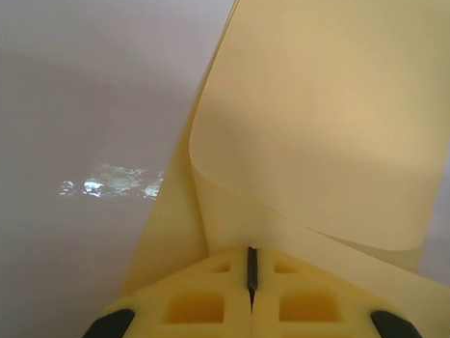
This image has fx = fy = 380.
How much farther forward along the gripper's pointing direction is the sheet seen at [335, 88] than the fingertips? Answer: Approximately 37 millimetres
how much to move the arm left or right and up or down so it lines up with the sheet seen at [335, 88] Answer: Right 24 millimetres, up 33 millimetres
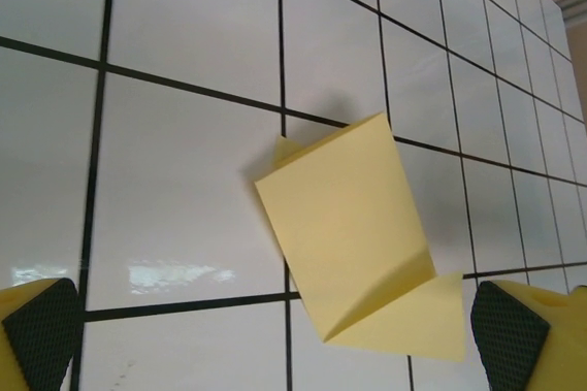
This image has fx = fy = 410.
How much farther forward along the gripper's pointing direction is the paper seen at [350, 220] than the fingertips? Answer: Approximately 120 millimetres
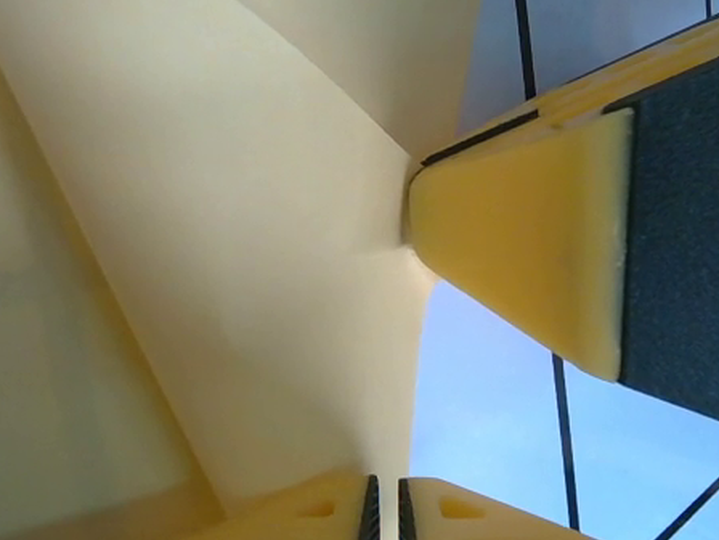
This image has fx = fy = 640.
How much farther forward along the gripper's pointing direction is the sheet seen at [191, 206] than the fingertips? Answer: Approximately 11 millimetres
